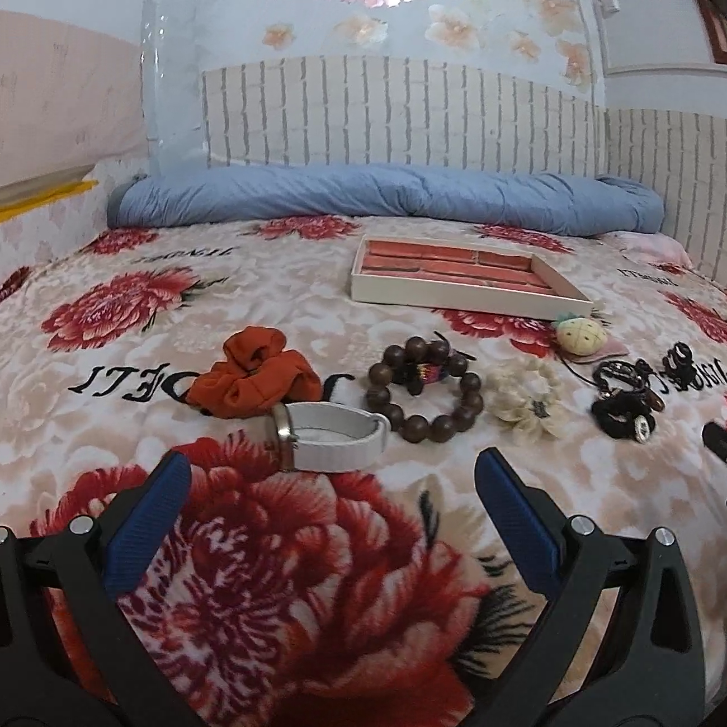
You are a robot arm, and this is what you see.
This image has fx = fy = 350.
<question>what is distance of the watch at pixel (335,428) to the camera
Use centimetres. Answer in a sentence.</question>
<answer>The watch at pixel (335,428) has a depth from the camera of 24.2 centimetres.</answer>
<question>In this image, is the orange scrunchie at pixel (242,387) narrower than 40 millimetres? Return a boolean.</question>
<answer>False</answer>
